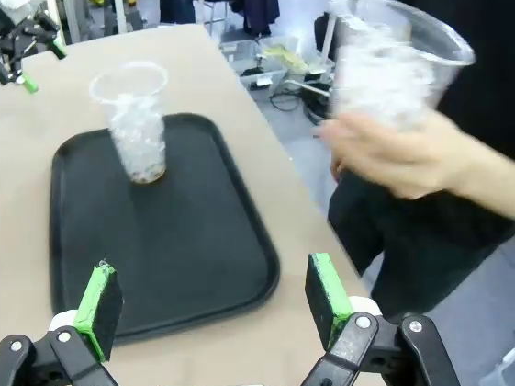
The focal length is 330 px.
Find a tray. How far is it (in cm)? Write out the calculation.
Pixel: (167, 243)
Endpoints: (49, 251), (254, 204)
Size in pixels = √((254 − 49)² + (251 − 204)²) = 210 px
True size ≈ 26.1 cm
Distance = focal length × true size / size in pixels = 330 × 26.1 / 210 = 41.0 cm
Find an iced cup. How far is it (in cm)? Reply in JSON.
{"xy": [137, 122], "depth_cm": 37.3}
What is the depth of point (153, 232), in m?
0.399
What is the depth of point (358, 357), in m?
0.074
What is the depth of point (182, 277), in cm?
36.1
